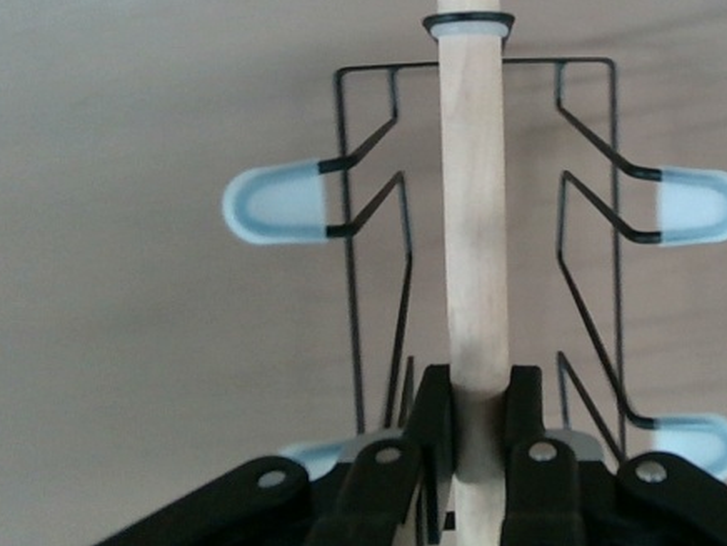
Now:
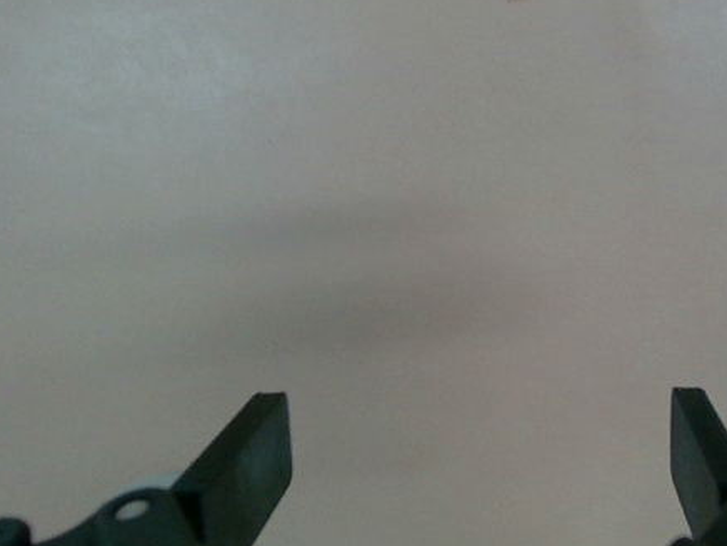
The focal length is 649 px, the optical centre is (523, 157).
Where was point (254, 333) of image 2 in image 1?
[116, 350]
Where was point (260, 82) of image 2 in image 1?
[46, 24]
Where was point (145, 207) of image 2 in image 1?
out of view
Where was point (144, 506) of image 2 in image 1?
on the gripper
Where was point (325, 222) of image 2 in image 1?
[178, 212]
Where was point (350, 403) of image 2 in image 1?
[253, 424]
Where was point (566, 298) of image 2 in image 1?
[511, 292]
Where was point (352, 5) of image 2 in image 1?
out of view
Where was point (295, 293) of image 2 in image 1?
[158, 301]
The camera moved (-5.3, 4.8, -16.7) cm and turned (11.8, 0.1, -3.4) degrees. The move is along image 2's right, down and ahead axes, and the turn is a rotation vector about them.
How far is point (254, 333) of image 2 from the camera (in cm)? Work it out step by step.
In image 1: (116, 350)
Lens distortion: small
Without the rotation = (116, 350) rotated by (-11.8, -0.1, 3.4) degrees = (64, 480)
Shift in x = 64 − 254 = -190 px
Pixels from centre = 64 − 523 = -459 px
Depth = (focal length × move right − pixels from centre × move ahead) / shift = (649 × (-5.3) − (-459) × (-16.7)) / (-190) = (-3439.7 − 7665.3) / (-190) = -11105 / (-190) = 58.4 cm
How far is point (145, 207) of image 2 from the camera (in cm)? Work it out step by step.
In image 1: out of view, so can't triangulate
Depth by eye ≈ 56.9 cm
